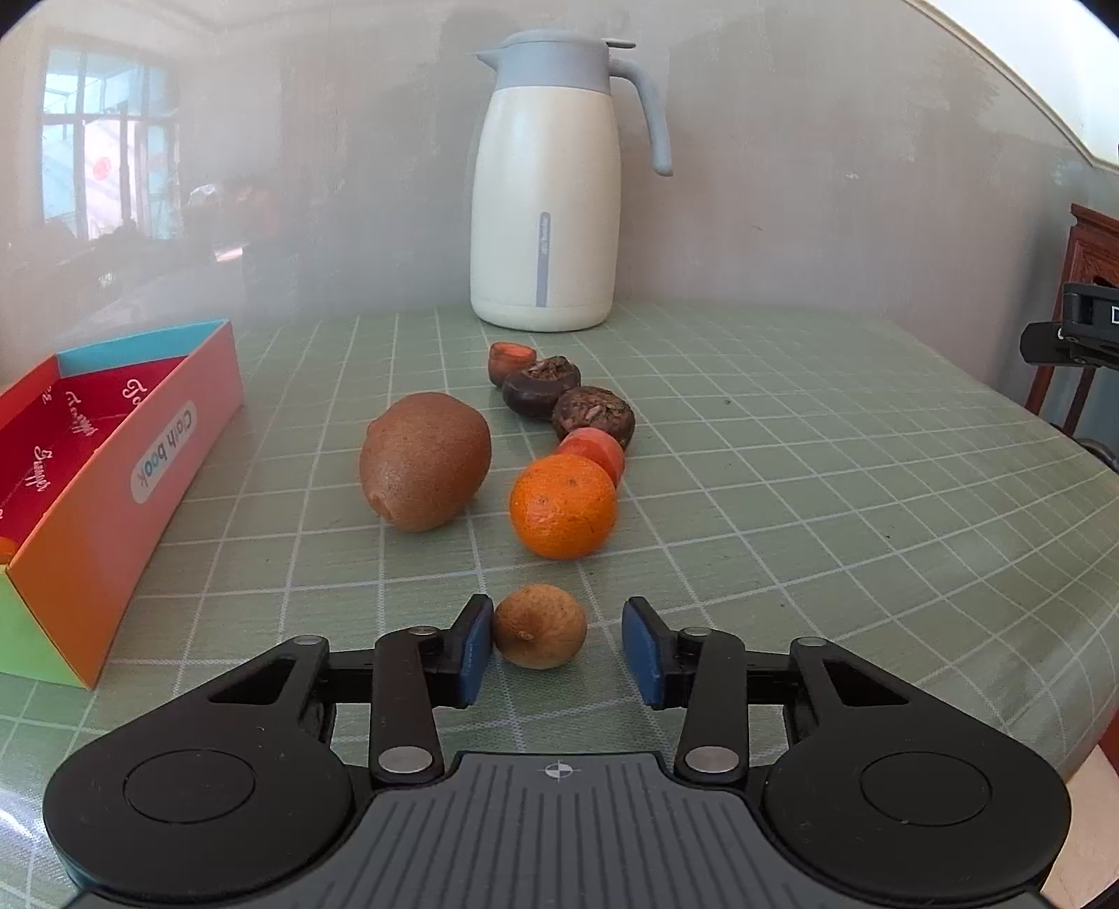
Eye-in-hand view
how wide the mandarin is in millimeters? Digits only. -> 38
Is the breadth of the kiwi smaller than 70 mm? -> Yes
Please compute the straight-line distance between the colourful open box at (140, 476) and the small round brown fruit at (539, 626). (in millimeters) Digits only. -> 177
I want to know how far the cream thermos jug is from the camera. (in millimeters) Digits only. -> 354
